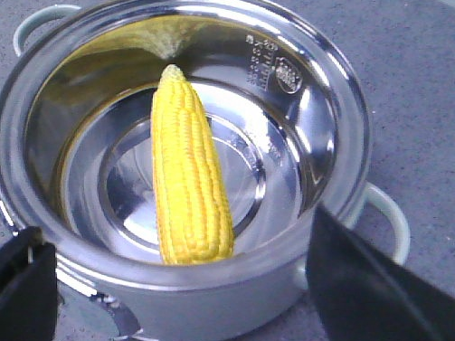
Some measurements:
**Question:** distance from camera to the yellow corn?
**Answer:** 30.0 cm, roughly.

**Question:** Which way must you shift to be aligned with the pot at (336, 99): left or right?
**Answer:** My answer: right.

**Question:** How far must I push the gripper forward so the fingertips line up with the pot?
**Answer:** Around 17.9 cm forward.

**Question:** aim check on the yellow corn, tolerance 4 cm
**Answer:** No.

